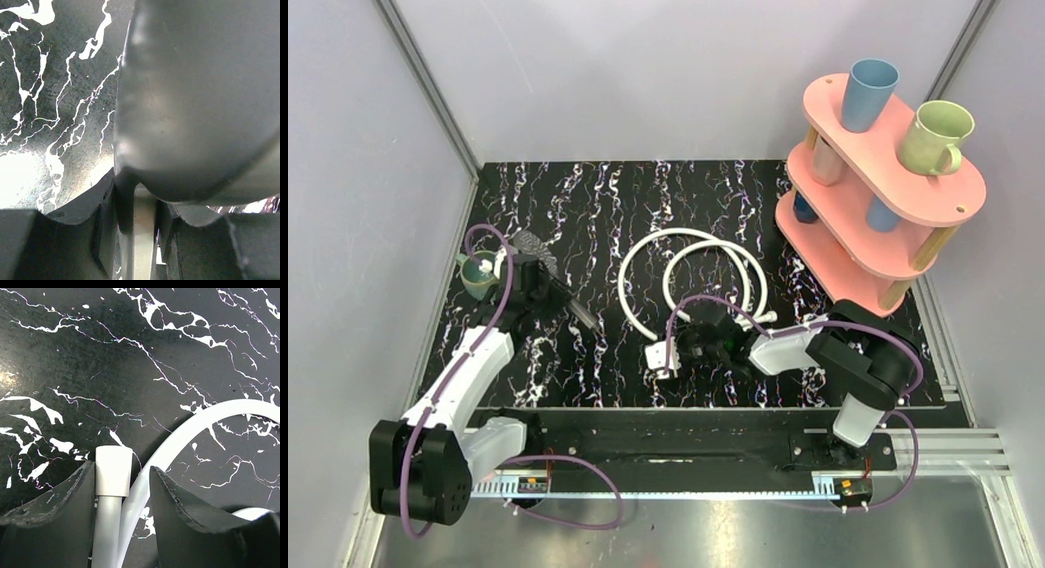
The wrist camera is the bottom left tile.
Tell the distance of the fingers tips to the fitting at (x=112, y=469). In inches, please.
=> 0.3
